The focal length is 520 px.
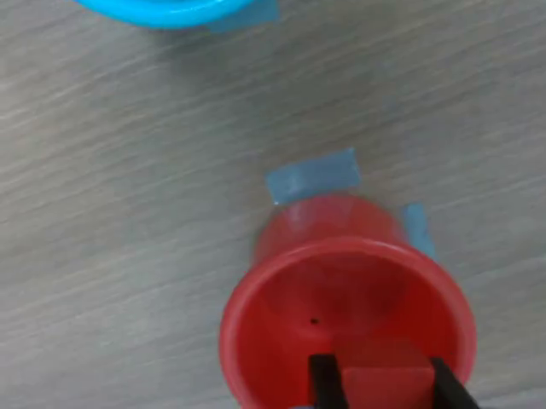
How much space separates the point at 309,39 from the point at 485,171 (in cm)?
10.2

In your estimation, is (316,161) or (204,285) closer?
(316,161)

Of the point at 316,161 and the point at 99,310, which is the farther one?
the point at 99,310

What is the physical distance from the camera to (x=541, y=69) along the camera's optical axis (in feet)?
0.75

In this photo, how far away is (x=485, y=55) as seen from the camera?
0.745ft

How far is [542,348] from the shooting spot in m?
0.28

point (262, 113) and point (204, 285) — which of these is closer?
point (262, 113)

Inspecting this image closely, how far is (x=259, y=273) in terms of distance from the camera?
0.18 metres

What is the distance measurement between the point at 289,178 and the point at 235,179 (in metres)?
0.03

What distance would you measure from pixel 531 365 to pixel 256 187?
17.7 cm

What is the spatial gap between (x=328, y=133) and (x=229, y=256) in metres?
0.08

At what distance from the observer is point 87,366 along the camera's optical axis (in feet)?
0.96

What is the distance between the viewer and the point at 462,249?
0.26 m

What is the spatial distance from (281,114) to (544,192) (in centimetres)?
12.9

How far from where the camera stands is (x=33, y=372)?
29.4 centimetres

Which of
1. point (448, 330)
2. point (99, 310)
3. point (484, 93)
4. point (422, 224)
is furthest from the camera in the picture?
point (99, 310)

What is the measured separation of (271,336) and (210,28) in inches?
5.72

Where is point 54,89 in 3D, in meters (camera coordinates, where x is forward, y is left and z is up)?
(0.238, 0.099, 0.053)

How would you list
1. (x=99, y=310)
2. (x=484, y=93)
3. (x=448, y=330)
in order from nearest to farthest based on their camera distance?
(x=448, y=330)
(x=484, y=93)
(x=99, y=310)

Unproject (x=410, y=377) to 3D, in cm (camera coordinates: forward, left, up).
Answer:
(14.0, -3.7, -4.6)

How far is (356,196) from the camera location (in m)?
0.25

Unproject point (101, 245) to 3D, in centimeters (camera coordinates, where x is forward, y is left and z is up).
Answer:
(26.5, 8.6, -2.0)

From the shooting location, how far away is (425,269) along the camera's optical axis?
0.18m
